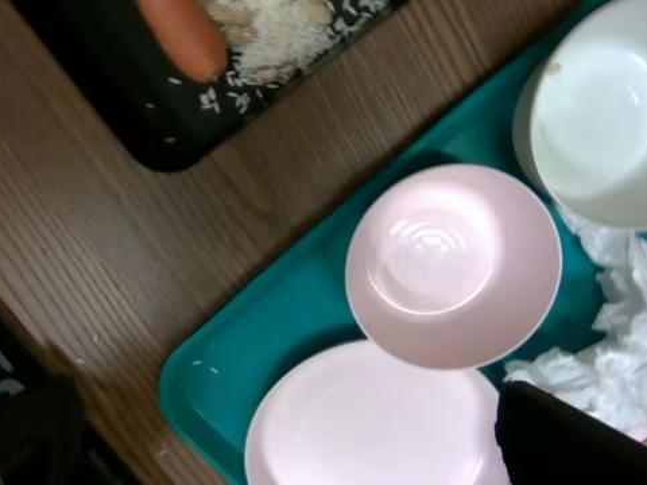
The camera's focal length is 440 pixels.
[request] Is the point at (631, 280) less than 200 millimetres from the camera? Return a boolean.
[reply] false
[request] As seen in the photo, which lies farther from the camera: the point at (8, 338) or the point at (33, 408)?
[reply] the point at (8, 338)
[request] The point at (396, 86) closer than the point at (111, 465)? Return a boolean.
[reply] true
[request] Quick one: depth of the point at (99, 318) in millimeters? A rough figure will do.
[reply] approx. 293 millimetres
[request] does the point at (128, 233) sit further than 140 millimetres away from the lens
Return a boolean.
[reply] true
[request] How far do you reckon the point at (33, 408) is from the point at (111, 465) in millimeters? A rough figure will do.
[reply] approx. 302 millimetres
